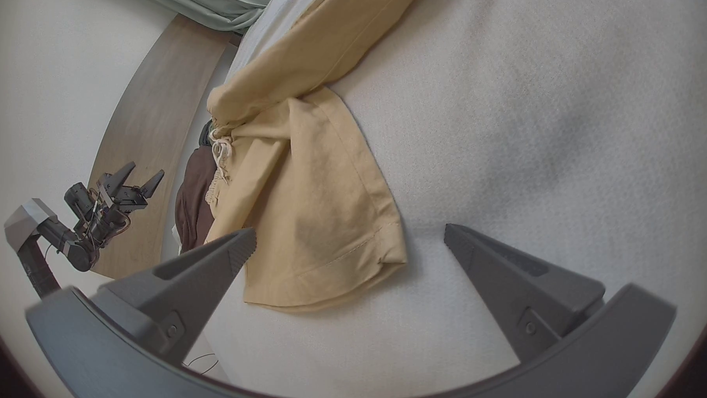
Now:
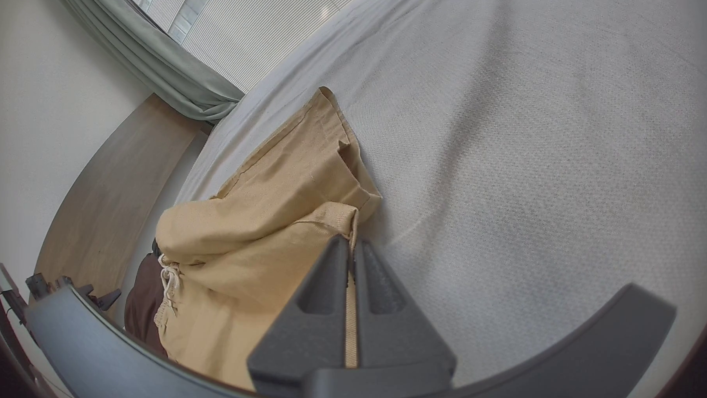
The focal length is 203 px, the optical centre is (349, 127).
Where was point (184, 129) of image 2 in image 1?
[214, 41]
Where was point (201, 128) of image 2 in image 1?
[230, 40]
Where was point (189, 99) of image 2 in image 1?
[215, 11]
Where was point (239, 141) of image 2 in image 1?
[279, 23]
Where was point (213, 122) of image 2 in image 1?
[241, 32]
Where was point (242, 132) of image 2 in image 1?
[281, 15]
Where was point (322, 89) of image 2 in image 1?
out of view
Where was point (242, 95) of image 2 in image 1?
out of view
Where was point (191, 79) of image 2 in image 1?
out of view
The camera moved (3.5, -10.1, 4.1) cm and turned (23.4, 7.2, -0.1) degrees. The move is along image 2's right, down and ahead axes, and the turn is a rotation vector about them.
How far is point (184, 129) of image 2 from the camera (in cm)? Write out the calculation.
In image 1: (214, 41)
Lens distortion: too large to triangulate
Depth ≈ 102.6 cm
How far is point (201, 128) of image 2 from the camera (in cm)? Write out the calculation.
In image 1: (230, 40)
Lens distortion: too large to triangulate
Depth ≈ 112.5 cm
